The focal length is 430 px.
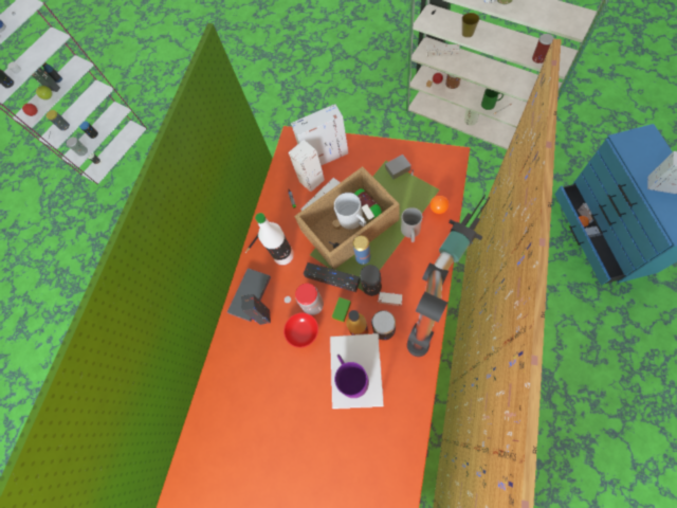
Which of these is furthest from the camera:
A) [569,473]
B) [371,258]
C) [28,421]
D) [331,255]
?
[569,473]

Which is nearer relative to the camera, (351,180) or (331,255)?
(331,255)

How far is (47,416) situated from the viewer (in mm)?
980

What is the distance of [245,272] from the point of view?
1.514 m

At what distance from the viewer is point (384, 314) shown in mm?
1310

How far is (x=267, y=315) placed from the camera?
1420mm

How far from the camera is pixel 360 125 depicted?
286.4cm

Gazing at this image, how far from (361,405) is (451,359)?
1.187 metres

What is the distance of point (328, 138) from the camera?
1550 mm

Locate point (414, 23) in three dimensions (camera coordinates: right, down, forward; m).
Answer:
(0.404, -1.229, 2.273)

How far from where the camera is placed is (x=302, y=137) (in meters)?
1.486

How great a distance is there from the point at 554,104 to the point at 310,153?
0.754 meters

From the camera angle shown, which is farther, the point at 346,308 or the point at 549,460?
the point at 549,460

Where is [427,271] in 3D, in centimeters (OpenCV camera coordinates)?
(25.3, 4.9, 120.6)

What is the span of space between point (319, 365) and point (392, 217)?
0.561 meters

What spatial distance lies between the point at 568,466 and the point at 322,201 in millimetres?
1706

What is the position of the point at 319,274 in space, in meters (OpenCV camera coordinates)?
(-0.063, 0.071, 1.456)

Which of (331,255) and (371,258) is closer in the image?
(331,255)

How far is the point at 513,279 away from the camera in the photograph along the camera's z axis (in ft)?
3.706

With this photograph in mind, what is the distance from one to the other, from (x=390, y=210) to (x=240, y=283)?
58.2 centimetres

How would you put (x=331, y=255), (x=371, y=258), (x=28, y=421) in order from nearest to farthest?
(x=28, y=421), (x=331, y=255), (x=371, y=258)

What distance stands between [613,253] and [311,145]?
182.5 centimetres

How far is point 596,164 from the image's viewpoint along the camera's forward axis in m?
2.181
